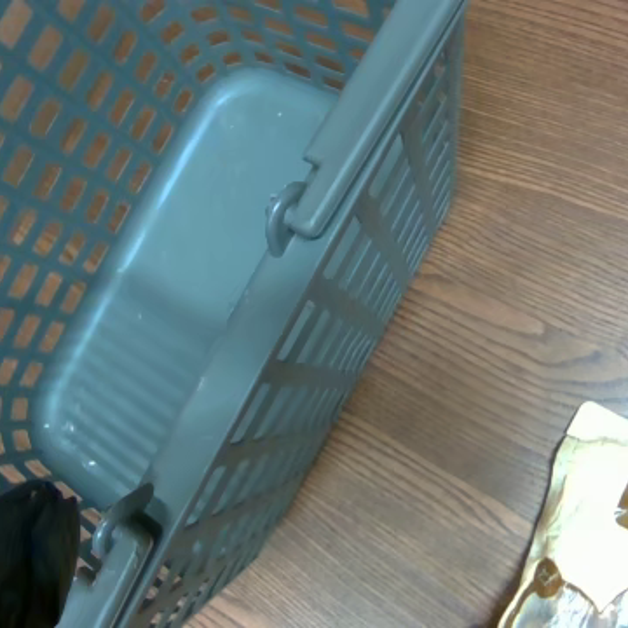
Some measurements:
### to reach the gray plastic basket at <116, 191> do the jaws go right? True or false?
false

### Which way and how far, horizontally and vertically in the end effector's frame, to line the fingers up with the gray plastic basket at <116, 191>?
left by 175 mm / down by 33 mm

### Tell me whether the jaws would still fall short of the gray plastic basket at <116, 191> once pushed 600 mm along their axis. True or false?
false

